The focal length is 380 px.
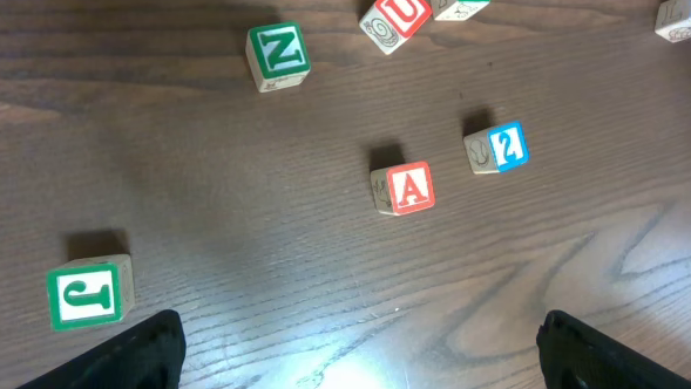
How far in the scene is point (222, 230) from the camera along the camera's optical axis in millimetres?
237

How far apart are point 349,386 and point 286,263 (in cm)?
9.8

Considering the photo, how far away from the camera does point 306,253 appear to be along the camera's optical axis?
0.253 metres

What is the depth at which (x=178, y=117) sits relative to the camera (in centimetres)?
22.9

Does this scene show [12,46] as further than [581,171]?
No

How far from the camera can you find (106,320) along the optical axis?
19.1 centimetres

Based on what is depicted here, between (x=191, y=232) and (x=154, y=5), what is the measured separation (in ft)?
0.443

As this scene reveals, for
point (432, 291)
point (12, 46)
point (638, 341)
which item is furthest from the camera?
point (638, 341)

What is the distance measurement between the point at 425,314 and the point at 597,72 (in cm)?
26.3

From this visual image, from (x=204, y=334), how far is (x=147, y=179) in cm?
9.9

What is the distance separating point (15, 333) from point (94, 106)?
0.422 feet

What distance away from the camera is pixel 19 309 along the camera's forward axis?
20.6cm

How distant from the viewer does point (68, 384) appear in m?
0.064

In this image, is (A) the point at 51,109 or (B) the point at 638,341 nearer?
(A) the point at 51,109

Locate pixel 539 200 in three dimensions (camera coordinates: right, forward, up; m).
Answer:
(0.162, 0.312, -0.005)

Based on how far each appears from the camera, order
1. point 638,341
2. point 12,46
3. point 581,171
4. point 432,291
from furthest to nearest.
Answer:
point 638,341 > point 581,171 > point 432,291 > point 12,46

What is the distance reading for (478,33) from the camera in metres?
0.292

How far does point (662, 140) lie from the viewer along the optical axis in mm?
356

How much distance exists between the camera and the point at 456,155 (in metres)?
0.287

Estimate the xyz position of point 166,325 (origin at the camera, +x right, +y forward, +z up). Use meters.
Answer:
(-0.042, 0.091, -0.031)

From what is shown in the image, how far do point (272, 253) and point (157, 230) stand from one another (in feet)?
0.225

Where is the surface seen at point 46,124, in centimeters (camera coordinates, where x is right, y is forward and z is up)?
(-16.1, 21.0, 3.8)
